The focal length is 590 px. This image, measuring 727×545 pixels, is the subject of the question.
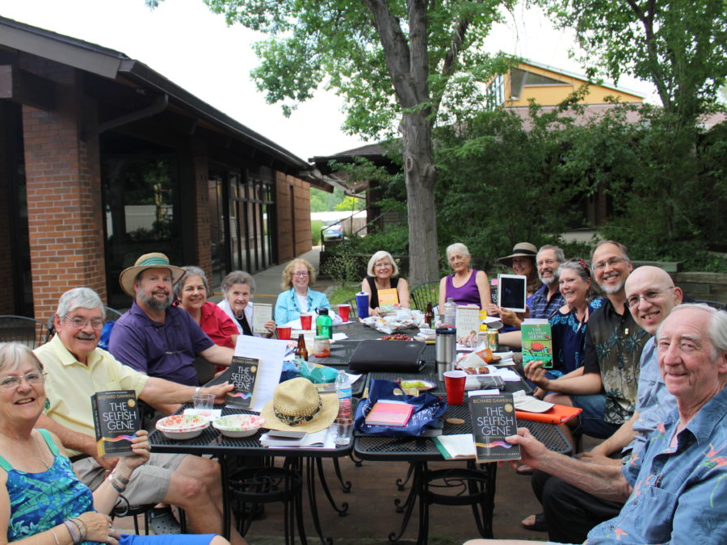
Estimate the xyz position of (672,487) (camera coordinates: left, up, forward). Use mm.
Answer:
(-856, -597, 1689)

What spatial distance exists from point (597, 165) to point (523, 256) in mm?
5069

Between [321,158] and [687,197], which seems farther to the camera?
[321,158]

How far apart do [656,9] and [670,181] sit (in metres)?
4.08

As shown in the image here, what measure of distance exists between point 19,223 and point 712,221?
10796mm

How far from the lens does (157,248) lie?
9.66 metres

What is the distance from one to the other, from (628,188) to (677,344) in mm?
10859

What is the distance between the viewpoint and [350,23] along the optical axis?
9.50 metres

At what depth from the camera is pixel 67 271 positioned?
20.1 ft

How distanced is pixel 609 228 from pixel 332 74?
573 centimetres

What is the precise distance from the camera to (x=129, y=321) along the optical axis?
320cm

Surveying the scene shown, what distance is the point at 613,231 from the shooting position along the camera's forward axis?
10286mm

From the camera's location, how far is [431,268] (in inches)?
323

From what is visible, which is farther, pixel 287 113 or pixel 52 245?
pixel 287 113

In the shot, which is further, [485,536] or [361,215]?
[361,215]

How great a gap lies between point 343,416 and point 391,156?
956 cm

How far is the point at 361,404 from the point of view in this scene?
2.54 metres

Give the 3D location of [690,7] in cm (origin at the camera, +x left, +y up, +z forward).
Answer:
(-468, 381, 875)

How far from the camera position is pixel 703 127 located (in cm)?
929

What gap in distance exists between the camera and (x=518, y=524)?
10.7ft

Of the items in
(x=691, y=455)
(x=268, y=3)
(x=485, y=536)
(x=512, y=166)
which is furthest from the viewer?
(x=268, y=3)

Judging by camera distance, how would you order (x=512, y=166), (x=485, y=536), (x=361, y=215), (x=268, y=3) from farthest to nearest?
(x=361, y=215) → (x=268, y=3) → (x=512, y=166) → (x=485, y=536)

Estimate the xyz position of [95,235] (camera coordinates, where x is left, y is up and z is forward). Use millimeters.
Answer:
(2978, 413, 6446)
